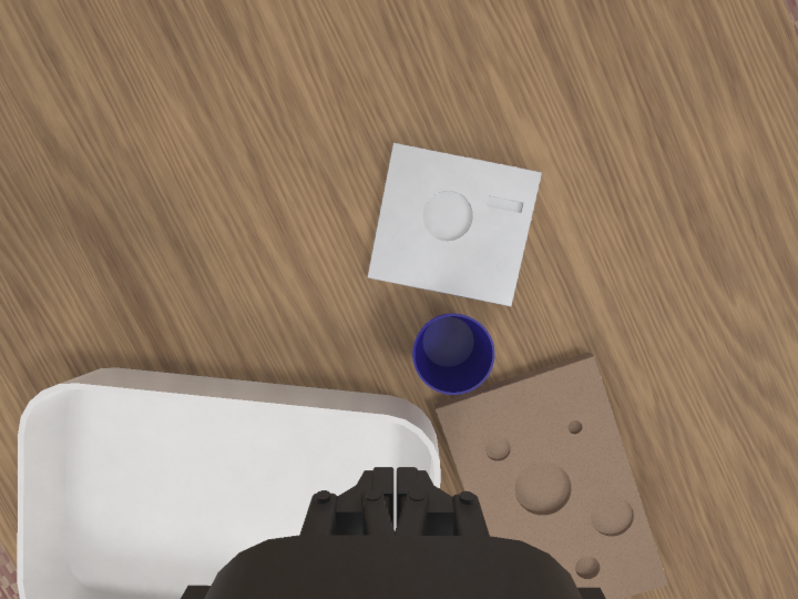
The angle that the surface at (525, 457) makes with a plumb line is 90°.
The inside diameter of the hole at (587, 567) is 1.9 cm.
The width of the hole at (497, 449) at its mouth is 1.9 cm.
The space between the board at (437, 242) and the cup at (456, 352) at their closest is 1.4 cm.
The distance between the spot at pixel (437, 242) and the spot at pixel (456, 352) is 8.5 cm.
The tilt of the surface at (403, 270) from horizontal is 0°.
